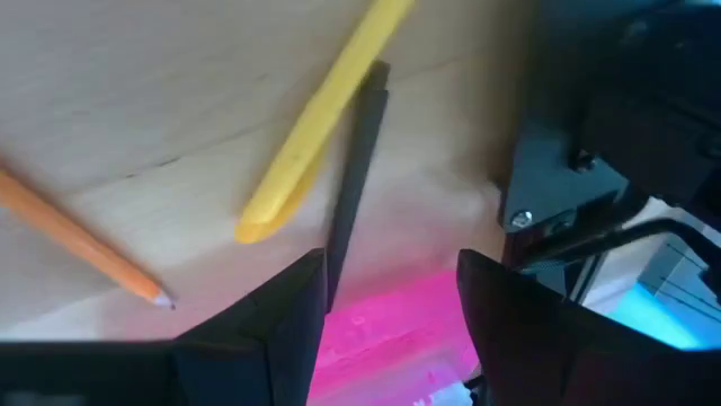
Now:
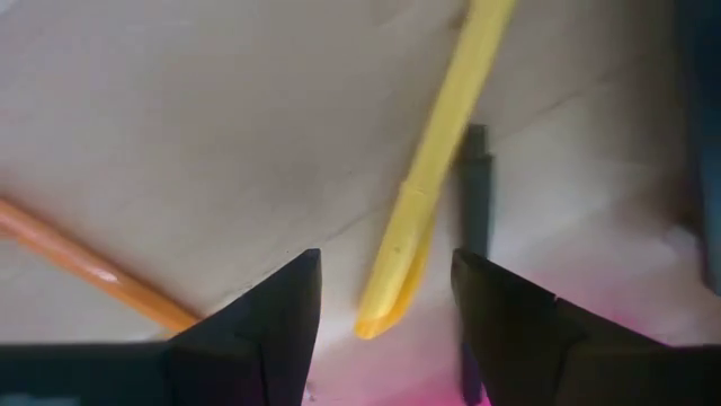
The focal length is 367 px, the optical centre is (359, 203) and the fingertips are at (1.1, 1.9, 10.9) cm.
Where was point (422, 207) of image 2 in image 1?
[324, 123]
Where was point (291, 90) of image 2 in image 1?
out of view
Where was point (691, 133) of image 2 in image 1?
[517, 106]
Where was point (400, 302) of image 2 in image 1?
[284, 212]
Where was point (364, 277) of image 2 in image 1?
[252, 185]
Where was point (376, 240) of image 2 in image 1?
[271, 149]
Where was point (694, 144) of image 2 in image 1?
[517, 116]
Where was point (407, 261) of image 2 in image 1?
[301, 170]
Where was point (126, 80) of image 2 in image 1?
out of view
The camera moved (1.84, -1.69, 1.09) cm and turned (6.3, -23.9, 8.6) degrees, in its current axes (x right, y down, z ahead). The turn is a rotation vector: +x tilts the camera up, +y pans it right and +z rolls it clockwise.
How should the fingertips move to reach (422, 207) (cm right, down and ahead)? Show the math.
In image 1: (324, 123)
Lens distortion: small
With the camera's turn undone = (324, 123) rotated by (-6.3, 23.9, -8.6) degrees = (471, 157)
Shift in y = 157 − 207 = -50 px
Pixels from centre = 157 − 203 = -46 px
Depth = (focal length × move down − pixels from centre × move ahead) / shift = (367 × (-1.69) − (-46) × 1.09) / (-50) = (-620.23 − (-50.14)) / (-50) = -570.09 / (-50) = 11.4 cm
Right of the camera = (x − centre x) × depth / focal length = (422 − 359) × 11.4 / 367 = 2.0 cm
Down from the camera = (y − centre y) × depth / focal length = (207 − 203) × 11.4 / 367 = 0.1 cm
From the fingertips = (right, down, depth) − fingertips = (2.0, 0.1, 11.4) − (1.1, 1.9, 10.9) = (0.9, -1.8, 0.5) cm
Between the fingers? maybe
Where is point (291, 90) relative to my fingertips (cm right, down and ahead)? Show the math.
In image 1: out of view, so can't triangulate
Estimated depth ≈ 9.8 cm
Right of the camera = (x − centre x) × depth / focal length = (291 − 359) × 9.8 / 367 = -1.8 cm
Down from the camera = (y − centre y) × depth / focal length = (90 − 203) × 9.8 / 367 = -3.0 cm
From the fingertips = (right, down, depth) − fingertips = (-1.8, -3.0, 9.8) − (1.1, 1.9, 10.9) = (-2.9, -4.9, -1.1) cm
Between the fingers? no
